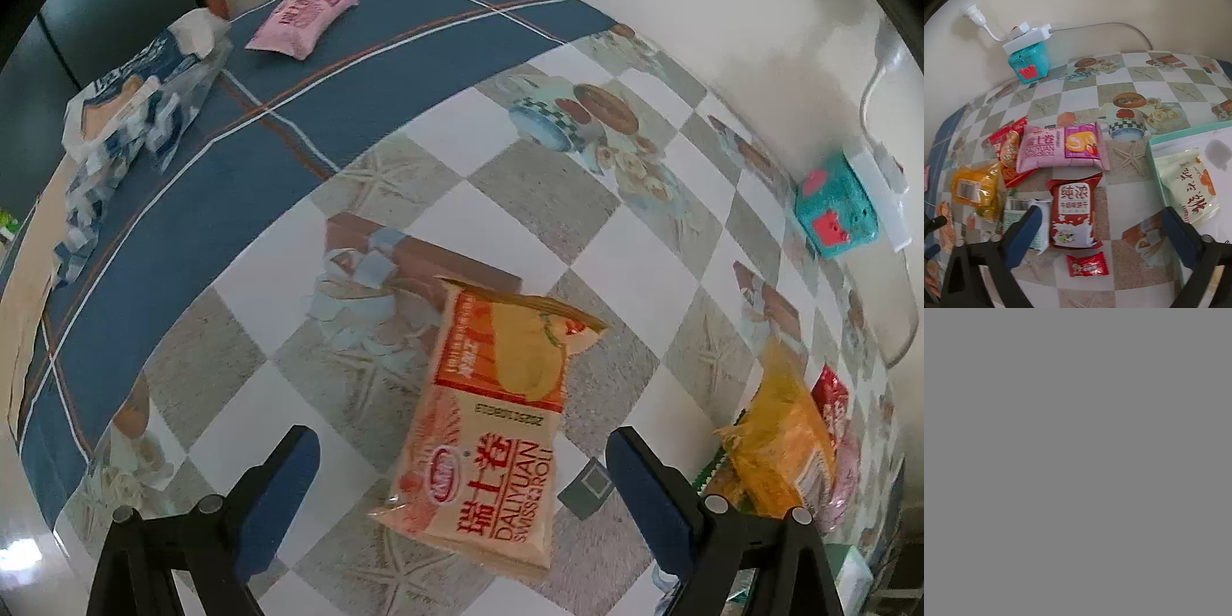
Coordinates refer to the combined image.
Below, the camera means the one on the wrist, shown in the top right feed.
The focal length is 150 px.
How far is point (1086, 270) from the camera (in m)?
0.119
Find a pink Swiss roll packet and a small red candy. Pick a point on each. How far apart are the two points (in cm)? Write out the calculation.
Pink Swiss roll packet: at (1061, 145), depth ≈ 15.2 cm
Small red candy: at (1087, 264), depth ≈ 12.2 cm
Difference in the image plane ≈ 12.1 cm
Depth difference = 15.2 - 12.2 = 3.0 cm
Total distance = sqrt(difference in the image plane^2 + depth difference^2) = sqrt(12.1^2 + 3.0^2) = 12.5 cm
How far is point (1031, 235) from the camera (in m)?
0.086
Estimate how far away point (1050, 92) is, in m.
0.255
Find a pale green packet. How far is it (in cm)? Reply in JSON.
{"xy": [1189, 183], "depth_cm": 13.3}
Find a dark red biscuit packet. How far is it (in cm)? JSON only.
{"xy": [1073, 210], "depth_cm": 13.5}
